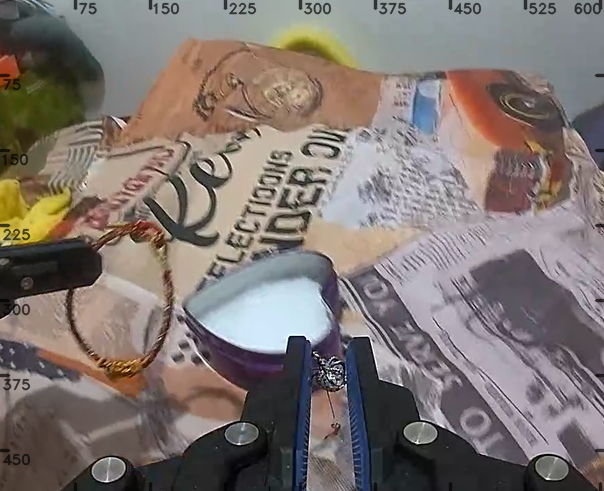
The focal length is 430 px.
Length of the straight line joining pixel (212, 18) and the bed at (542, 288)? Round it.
150 cm.

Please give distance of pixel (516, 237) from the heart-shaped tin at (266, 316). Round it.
21 cm.

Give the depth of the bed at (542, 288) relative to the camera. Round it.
27 cm.

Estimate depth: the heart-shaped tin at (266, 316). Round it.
26 cm.

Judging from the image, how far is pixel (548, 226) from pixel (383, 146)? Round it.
19 cm.

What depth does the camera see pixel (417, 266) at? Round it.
30 cm.

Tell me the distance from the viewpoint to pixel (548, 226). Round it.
33 cm.

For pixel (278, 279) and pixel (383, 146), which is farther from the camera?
Pixel (383, 146).

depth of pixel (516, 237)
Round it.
32 cm.

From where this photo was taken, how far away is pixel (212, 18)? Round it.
138 cm.

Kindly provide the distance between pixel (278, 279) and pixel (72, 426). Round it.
16 cm.

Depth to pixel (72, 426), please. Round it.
19 cm.

